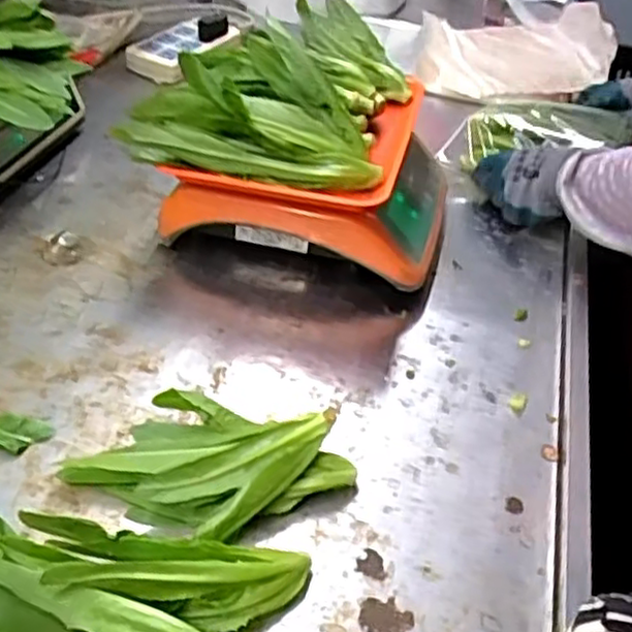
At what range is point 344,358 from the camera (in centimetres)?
68.4

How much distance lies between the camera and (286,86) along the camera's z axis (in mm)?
684

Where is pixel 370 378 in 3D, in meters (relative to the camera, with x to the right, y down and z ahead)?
(0.050, 0.057, 0.663)

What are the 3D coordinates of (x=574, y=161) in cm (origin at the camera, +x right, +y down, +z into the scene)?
(26.0, -15.5, 73.0)

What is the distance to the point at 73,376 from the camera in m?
0.640

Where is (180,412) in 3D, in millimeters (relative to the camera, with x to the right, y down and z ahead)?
(-115, 82, 613)

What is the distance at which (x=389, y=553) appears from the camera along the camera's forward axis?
1.749 ft

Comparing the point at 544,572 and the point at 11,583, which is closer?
the point at 11,583

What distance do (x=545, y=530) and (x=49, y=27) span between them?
2.405ft

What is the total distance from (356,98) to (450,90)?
0.401 meters

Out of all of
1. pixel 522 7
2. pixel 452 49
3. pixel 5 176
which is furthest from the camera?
pixel 522 7

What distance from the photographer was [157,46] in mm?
1093

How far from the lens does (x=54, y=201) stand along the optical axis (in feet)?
2.744

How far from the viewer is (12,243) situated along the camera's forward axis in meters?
0.772

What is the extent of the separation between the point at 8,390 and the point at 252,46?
401 millimetres

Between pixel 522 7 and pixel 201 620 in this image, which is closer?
pixel 201 620

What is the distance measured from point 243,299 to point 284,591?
336 millimetres

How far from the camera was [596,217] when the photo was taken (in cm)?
68.2

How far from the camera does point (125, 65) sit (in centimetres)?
111.7

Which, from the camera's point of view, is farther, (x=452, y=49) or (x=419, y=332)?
(x=452, y=49)

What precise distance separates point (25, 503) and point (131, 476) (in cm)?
8.3

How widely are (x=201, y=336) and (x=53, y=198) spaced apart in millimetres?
291

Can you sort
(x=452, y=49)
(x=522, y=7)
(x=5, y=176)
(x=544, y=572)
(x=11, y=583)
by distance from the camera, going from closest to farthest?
(x=11, y=583) → (x=544, y=572) → (x=5, y=176) → (x=452, y=49) → (x=522, y=7)
